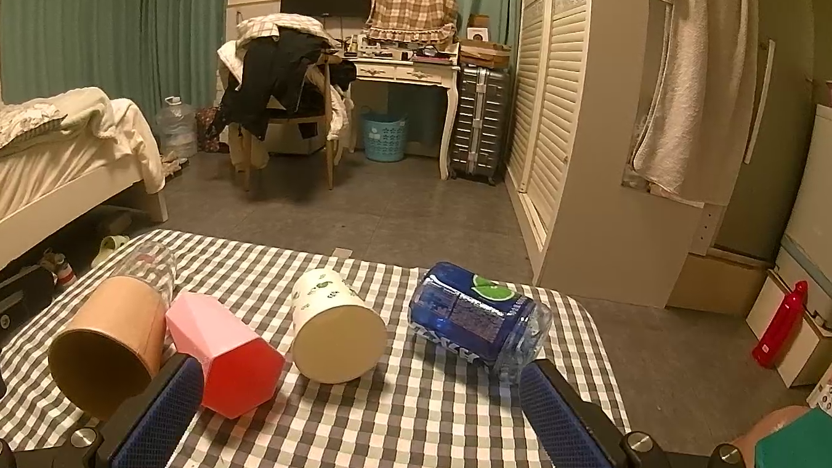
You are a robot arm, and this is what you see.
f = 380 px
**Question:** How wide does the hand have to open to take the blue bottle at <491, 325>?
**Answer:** Looks like 6.4 centimeters.

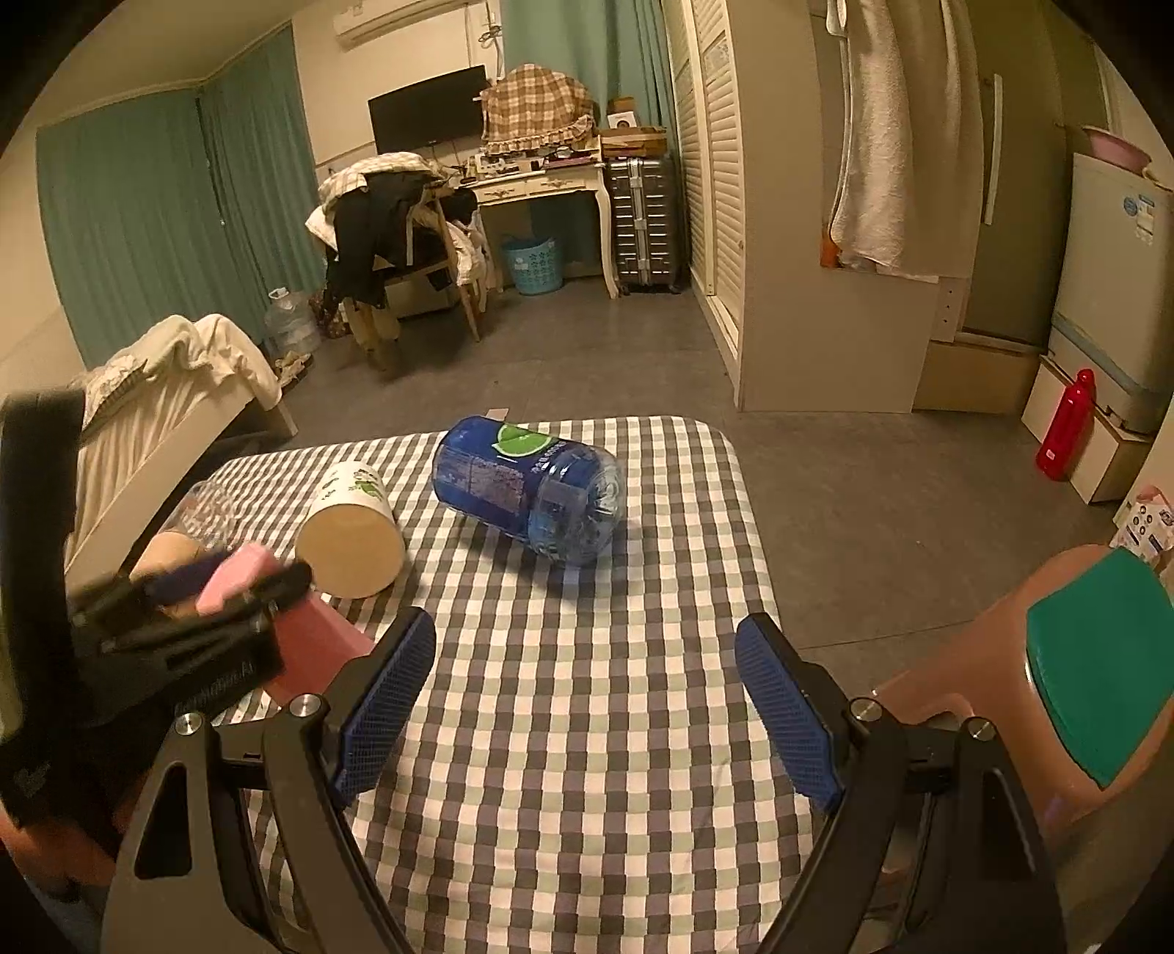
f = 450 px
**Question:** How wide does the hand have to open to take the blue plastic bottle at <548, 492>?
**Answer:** Looks like 6.0 centimeters.

